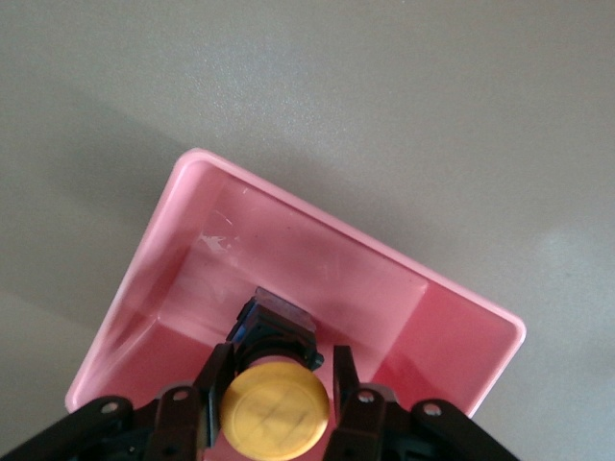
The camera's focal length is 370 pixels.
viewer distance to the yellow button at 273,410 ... 0.13m
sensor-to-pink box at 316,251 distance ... 0.20m
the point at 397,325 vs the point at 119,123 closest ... The point at 119,123
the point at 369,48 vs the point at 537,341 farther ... The point at 537,341
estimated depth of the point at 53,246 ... 0.19m
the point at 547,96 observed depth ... 0.20m
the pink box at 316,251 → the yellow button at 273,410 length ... 0.09m
